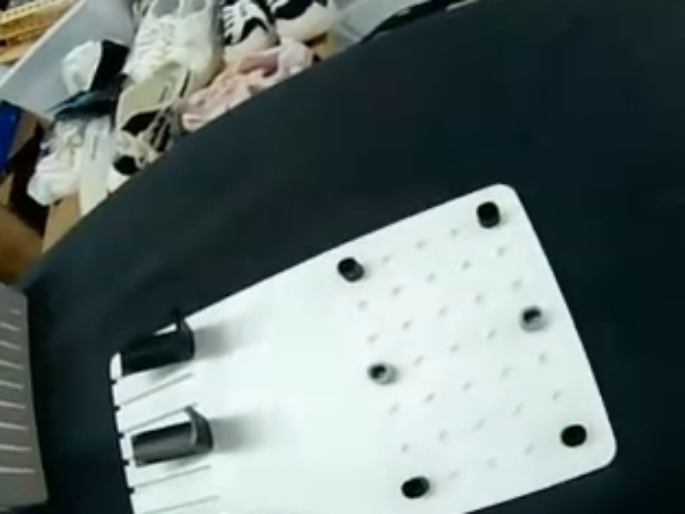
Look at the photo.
Estimate the camera's range to the point at (141, 497). I need it in cm. Answer in a sentence.
It's 26.3 cm away.
camera to the point at (227, 58) distance pls
I need it in cm. Answer in a sentence.
The camera is 76.3 cm from the point at (227, 58).
how far away is the point at (514, 146) from the point at (141, 497)
I need it in cm. Tell me briefly.
33.2 cm
From where this photo was taken, how far away is the point at (229, 332) (cm)? Tell me briefly.
Looks like 27.8 cm.
What is the true 3D distance from the point at (308, 293) to the point at (42, 392) (cm)? Tell me briefly.
Looks like 29.2 cm.
I'd like the distance from the camera to the point at (308, 293). I need it in cm. Answer in a sentence.
The point at (308, 293) sits about 26.6 cm away.
Quick check: how far is the point at (229, 332) from the point at (367, 313) (cm)? Tell me briefly.
Somewhere around 9.0 cm.
the depth at the point at (42, 392) (cm)? Tell me briefly.
Maybe 35.4 cm.
